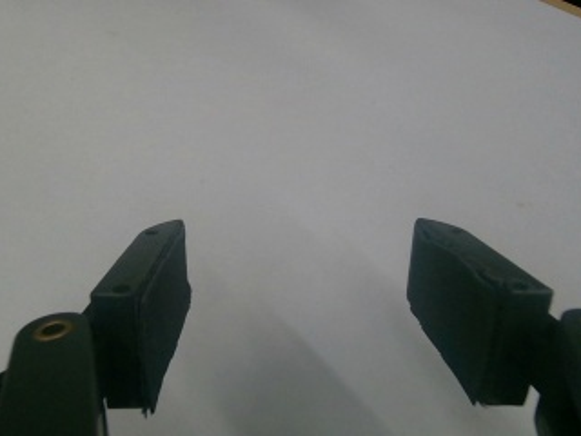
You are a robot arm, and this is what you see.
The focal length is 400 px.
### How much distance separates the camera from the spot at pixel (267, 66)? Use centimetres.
23.3 centimetres.

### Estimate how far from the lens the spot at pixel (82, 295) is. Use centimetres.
12.9 centimetres.

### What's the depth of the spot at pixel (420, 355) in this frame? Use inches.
5.4 inches.

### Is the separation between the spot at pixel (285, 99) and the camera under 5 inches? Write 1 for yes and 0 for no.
0

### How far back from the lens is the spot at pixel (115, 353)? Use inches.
2.6 inches.

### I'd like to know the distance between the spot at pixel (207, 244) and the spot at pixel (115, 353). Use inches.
3.3 inches.

